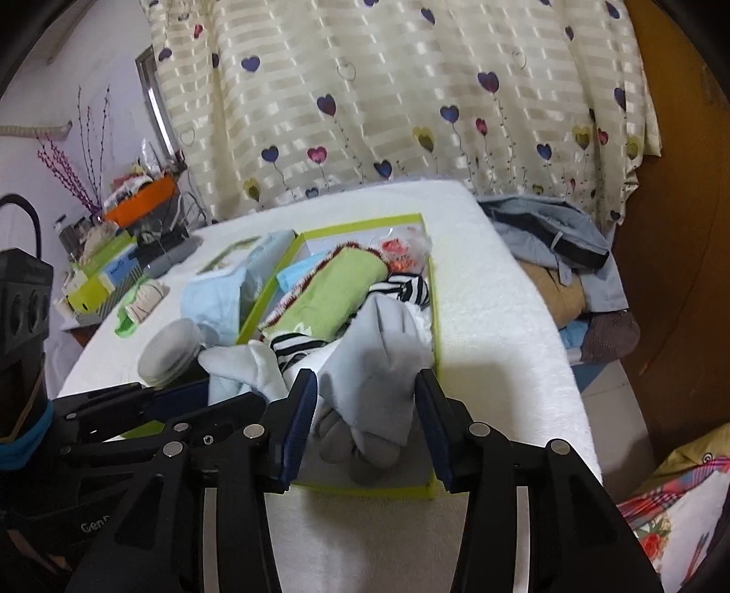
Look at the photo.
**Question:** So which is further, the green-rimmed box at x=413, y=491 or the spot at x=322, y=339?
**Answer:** spot at x=322, y=339

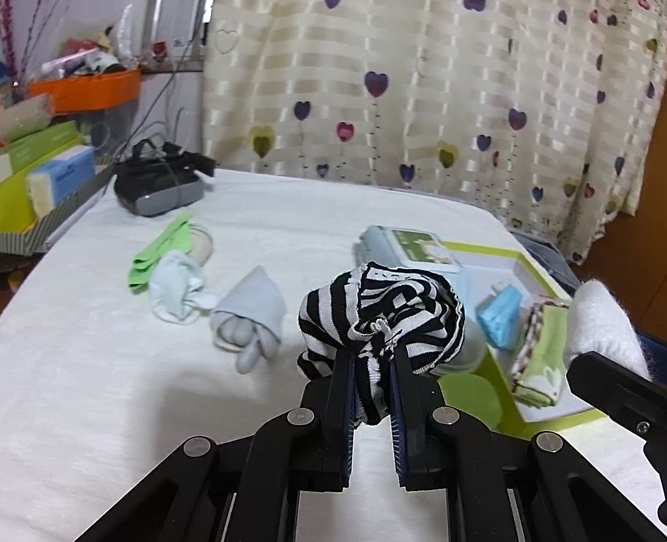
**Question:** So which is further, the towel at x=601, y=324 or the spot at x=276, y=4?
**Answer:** spot at x=276, y=4

